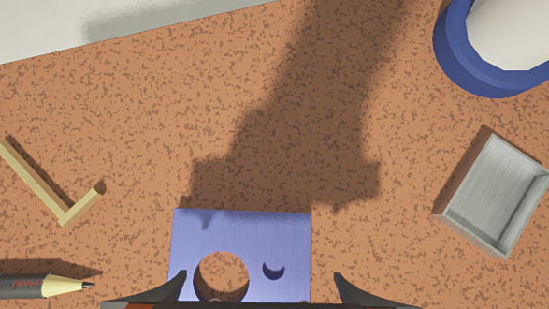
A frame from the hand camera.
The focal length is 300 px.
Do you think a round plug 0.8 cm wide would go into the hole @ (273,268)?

Yes.

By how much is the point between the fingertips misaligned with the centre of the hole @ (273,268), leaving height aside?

1.0 cm.

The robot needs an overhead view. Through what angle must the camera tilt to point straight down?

12°.

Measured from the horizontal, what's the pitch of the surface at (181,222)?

0°.

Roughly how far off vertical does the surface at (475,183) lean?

90°.

